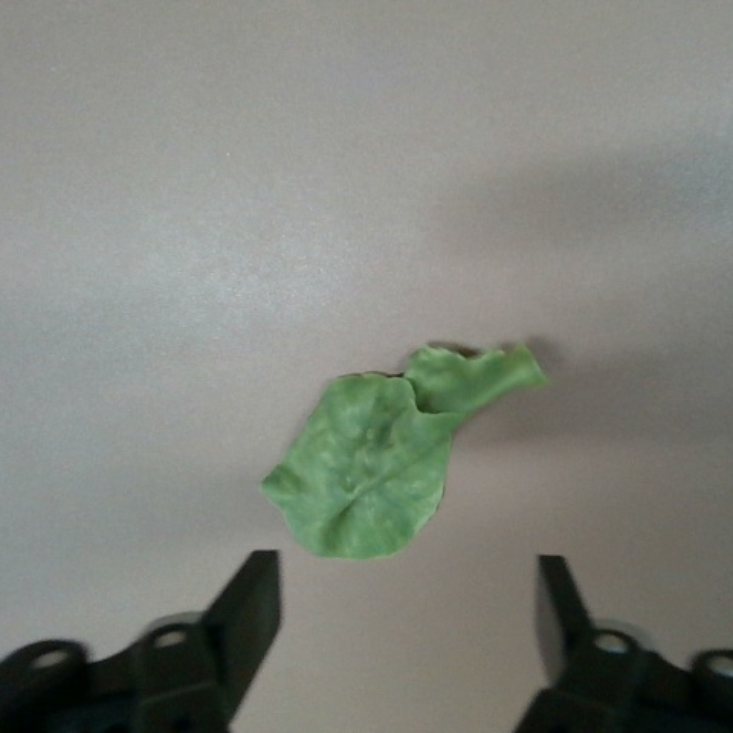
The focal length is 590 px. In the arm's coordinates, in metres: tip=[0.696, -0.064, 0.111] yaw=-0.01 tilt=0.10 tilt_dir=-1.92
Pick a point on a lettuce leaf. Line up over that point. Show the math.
Lettuce leaf: at (385, 466)
Where the gripper would land: (432, 462)
Error right in the picture ~ -0.022 m
Error up in the picture ~ -0.002 m
Picture right, in the arm's axes = (cos(yaw), sin(yaw)) = (cos(-0.01), sin(-0.01)) = (1.000, -0.010)
Picture up, in the arm's axes = (-sin(yaw), cos(yaw)) = (0.010, 1.000)
Move = error right * picture right + error up * picture up = -0.022 * (1.000, -0.010) + (-0.002) * (0.010, 1.000) = (-0.022, -0.002) m
New position = tip + move = (0.696, -0.064) + (-0.022, -0.002) = (0.674, -0.066) m
Distance to move = sqrt((-0.022)**2 + (-0.002)**2) = 0.022 m
Lined up to begin with (within 0.02 m)? 0.022 >= 0.02, so no
